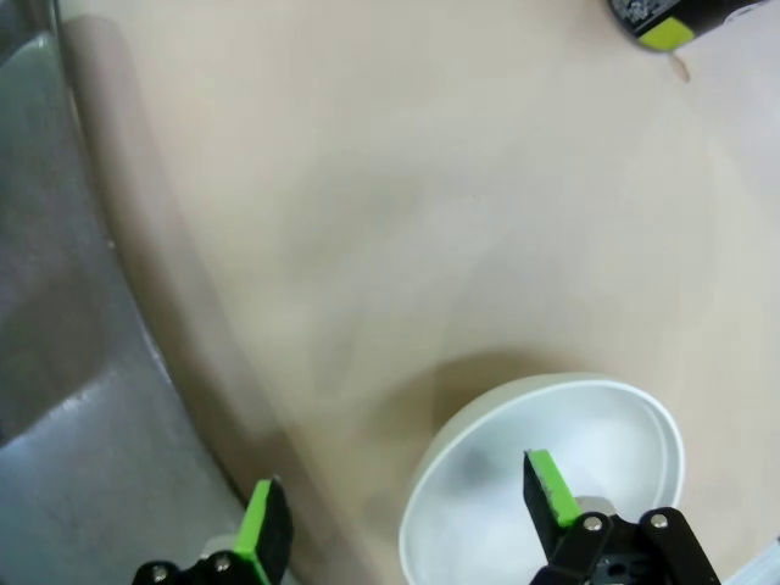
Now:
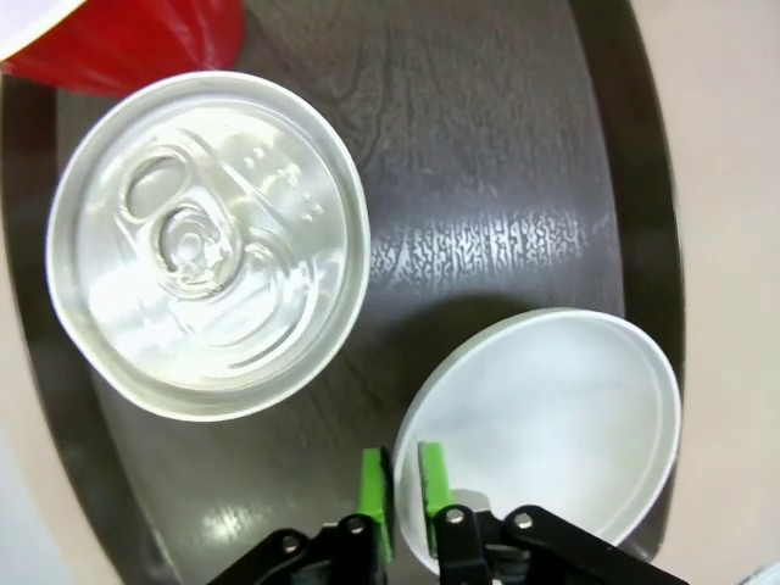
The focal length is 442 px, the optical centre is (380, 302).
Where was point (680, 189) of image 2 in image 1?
[243, 232]
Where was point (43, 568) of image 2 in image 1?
out of view
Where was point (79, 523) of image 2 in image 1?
out of view
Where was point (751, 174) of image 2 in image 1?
[449, 130]
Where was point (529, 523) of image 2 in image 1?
on the gripper
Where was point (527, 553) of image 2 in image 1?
on the gripper
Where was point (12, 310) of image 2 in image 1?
out of view
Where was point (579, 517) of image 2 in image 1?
out of view
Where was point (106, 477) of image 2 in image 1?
out of view
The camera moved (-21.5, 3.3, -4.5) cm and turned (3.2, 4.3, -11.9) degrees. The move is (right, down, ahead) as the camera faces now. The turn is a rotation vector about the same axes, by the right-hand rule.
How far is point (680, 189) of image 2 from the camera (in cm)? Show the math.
Match in image 1: (243, 232)
Lens distortion: too large to triangulate
Depth by eye ≈ 19.3 cm
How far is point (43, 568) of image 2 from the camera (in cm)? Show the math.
Match in image 1: out of view, so can't triangulate
Depth by eye ≈ 16.6 cm
